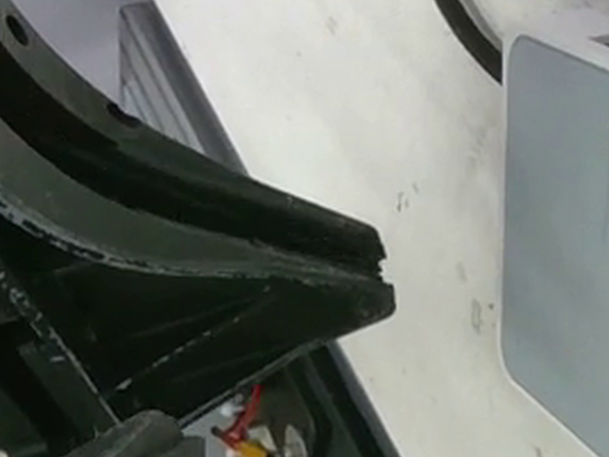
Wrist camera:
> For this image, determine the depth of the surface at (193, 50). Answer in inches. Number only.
24.3
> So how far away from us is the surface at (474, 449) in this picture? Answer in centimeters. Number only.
35.5
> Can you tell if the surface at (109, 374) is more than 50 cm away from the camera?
No.
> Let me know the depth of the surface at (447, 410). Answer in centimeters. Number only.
36.9
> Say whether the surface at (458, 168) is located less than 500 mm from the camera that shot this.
Yes.
